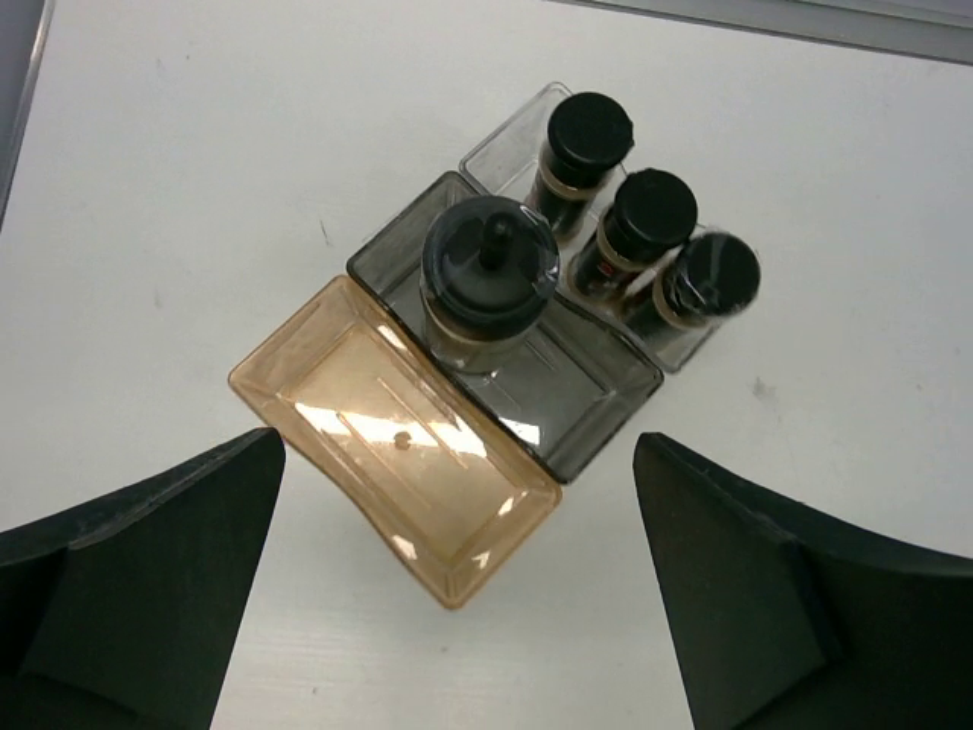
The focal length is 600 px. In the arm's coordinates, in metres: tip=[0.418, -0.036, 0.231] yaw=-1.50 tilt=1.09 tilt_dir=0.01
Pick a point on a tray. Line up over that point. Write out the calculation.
Tray: at (396, 455)
Spot straight below the gripper: (436, 475)
Error right in the picture: about -0.024 m
Error up in the picture: about 0.012 m
Picture right, in the arm's axes = (cos(yaw), sin(yaw)) = (cos(-1.50), sin(-1.50)) = (0.071, -0.997)
Picture up, in the arm's axes = (-sin(yaw), cos(yaw)) = (0.997, 0.071)
Move = error right * picture right + error up * picture up = -0.024 * (0.071, -0.997) + 0.012 * (0.997, 0.071) = (0.010, 0.025) m
Goal = tip + move = (0.418, -0.036) + (0.010, 0.025) = (0.428, -0.011) m
Distance to move = sqrt(0.010^2 + 0.025^2) = 0.027 m
Lined up before the move (within 0.02 m)? 0.027 >= 0.02, so no
